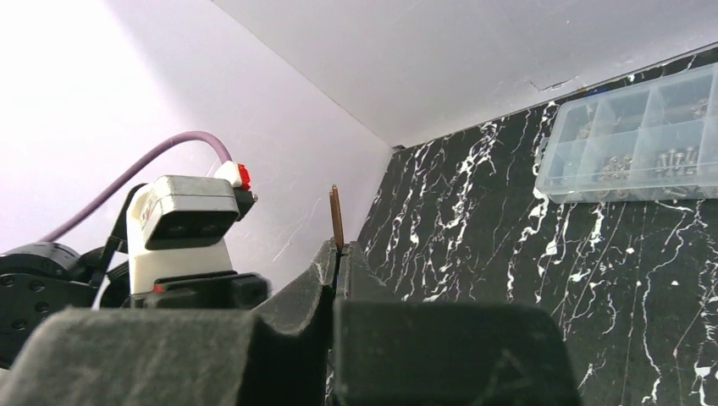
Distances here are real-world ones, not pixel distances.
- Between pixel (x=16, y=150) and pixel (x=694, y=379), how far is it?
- 78.3 centimeters
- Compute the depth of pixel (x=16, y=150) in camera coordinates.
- 49.3 centimeters
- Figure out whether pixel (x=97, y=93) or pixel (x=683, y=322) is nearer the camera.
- Pixel (x=683, y=322)
